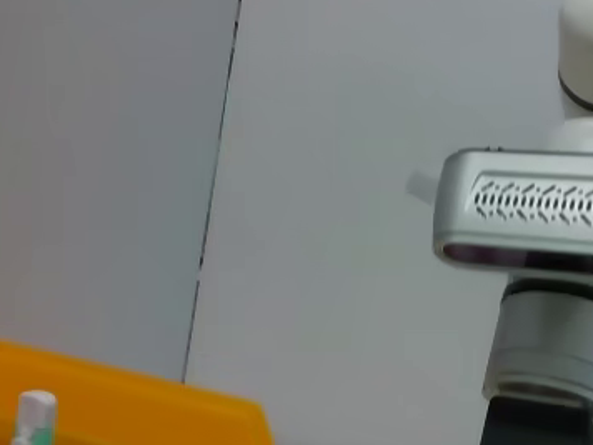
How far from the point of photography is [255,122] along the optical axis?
0.95m

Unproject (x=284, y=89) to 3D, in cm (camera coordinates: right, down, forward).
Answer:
(-1.1, -12.3, 94.5)

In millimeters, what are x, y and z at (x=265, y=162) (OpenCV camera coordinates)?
(-29, -56, 948)

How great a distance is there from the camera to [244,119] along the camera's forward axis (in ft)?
3.14

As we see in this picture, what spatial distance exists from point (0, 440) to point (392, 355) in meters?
0.50

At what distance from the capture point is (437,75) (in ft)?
2.96

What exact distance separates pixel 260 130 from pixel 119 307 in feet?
0.73

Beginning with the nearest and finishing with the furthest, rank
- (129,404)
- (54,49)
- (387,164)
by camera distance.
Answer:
(129,404) → (54,49) → (387,164)

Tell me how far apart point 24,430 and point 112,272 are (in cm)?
42.8

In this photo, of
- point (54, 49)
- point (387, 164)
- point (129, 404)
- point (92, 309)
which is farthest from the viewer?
point (387, 164)

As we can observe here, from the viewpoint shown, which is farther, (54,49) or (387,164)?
(387,164)

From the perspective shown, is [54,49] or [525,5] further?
[525,5]

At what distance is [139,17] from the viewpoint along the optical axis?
0.80 meters

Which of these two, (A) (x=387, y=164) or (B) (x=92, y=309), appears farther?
(A) (x=387, y=164)

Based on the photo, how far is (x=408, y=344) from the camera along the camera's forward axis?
2.963 ft

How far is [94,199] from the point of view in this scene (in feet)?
2.57

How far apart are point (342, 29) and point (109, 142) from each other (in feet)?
0.85

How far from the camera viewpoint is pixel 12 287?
0.71 meters

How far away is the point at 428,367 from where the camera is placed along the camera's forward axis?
897 mm

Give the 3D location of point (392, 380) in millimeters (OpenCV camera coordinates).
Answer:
(86, 143, 906)

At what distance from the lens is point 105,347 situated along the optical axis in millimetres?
833

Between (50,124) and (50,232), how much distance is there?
78mm

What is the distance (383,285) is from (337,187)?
0.327ft
